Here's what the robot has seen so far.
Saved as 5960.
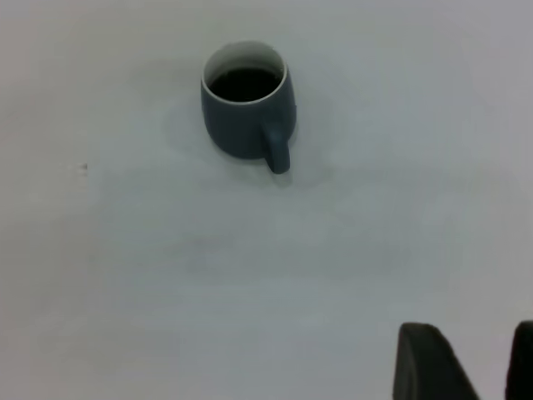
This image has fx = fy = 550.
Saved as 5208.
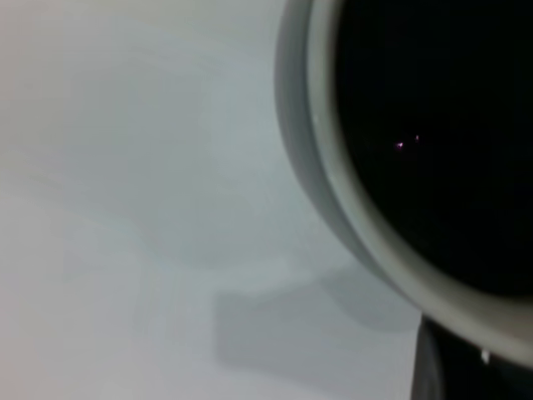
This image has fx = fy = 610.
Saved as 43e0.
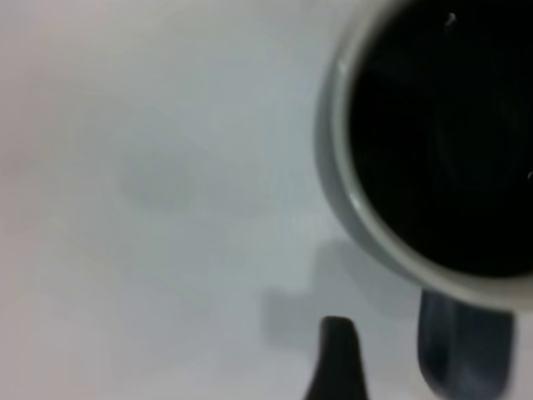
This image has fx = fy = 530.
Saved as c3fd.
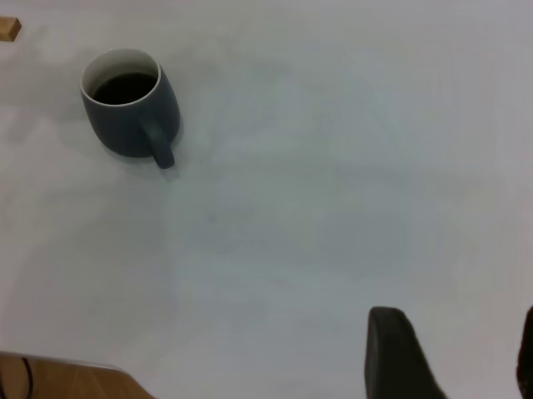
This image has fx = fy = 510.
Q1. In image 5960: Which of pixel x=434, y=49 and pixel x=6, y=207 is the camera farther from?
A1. Pixel x=434, y=49

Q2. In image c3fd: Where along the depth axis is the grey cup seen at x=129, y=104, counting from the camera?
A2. ~19.4 inches

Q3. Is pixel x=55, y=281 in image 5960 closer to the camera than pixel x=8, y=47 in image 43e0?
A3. No

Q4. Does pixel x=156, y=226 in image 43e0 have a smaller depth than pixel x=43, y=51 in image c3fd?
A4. Yes

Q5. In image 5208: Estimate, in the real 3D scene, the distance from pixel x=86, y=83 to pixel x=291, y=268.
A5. ~3.2 inches

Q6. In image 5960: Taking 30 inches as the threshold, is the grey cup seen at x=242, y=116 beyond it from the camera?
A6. No

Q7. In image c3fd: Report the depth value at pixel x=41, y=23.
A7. ~26.6 inches

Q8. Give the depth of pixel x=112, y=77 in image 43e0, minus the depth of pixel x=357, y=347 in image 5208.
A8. 1.7 inches

